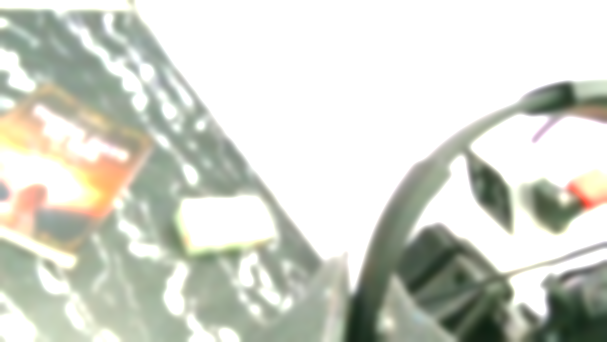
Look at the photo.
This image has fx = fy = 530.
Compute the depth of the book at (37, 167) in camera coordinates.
The book at (37, 167) sits about 55.8 centimeters away.

